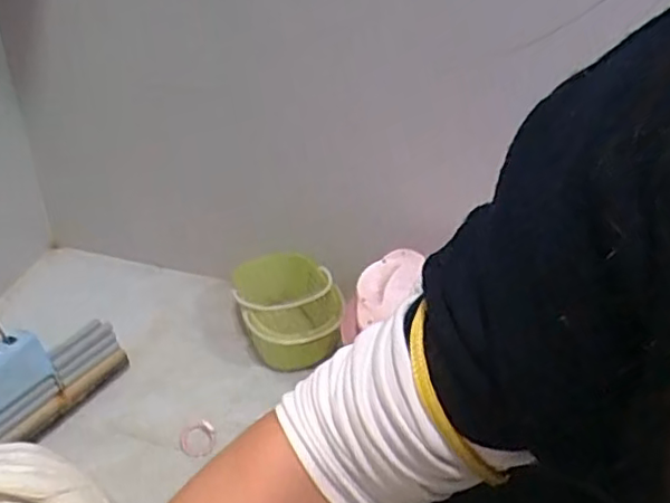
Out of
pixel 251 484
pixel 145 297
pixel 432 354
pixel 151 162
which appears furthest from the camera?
pixel 151 162

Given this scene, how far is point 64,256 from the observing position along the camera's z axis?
1.39 m

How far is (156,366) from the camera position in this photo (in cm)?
118.9

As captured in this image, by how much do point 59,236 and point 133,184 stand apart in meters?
0.17

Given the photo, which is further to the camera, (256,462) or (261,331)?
(261,331)

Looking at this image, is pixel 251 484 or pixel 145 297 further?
pixel 145 297

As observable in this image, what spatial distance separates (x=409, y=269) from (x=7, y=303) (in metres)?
0.71

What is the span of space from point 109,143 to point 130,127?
0.165 feet

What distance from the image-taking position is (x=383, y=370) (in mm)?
360

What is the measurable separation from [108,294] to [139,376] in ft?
0.76

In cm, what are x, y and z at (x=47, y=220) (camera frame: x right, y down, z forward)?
(-54.8, -5.9, 135.6)

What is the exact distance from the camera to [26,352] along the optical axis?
1.02 metres

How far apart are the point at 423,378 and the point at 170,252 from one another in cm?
129.1

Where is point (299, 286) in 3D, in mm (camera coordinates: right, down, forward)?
(-64, 64, 1289)

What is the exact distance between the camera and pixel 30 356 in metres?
1.03

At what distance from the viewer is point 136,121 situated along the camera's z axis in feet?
4.70

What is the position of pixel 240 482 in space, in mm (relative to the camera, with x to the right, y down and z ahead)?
(-51, 123, 381)

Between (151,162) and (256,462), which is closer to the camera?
(256,462)

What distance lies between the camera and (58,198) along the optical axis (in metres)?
1.35

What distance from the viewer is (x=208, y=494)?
0.38 metres

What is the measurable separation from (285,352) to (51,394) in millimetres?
372

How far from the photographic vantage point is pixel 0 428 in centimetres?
100.8

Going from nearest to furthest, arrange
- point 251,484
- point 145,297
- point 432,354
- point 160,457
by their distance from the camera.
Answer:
point 432,354 < point 251,484 < point 160,457 < point 145,297
